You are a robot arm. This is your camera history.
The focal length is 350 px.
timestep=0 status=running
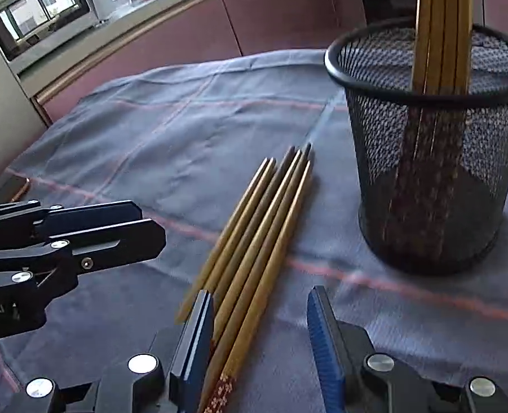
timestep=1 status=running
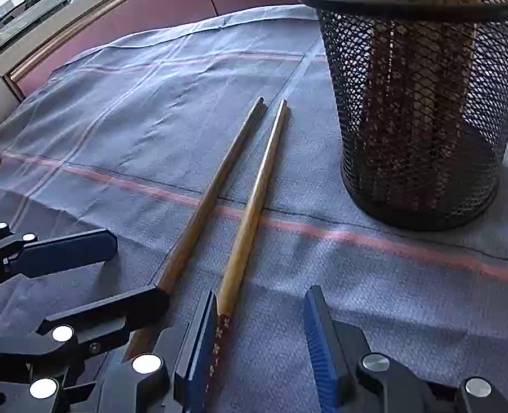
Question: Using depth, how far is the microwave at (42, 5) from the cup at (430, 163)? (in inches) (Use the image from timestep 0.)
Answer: roughly 39.0 in

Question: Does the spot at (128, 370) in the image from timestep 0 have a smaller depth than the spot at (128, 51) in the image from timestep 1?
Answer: yes

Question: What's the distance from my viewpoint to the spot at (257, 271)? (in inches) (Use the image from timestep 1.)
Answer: roughly 5.7 in

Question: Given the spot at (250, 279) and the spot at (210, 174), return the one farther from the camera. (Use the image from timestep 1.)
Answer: the spot at (210, 174)

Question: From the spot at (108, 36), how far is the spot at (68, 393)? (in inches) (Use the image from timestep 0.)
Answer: roughly 33.3 in

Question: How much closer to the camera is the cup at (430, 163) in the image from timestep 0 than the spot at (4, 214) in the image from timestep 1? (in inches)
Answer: 5.3 in

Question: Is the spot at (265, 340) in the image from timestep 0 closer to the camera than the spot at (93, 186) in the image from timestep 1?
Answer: yes

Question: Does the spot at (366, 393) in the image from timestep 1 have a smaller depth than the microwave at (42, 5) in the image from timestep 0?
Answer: yes

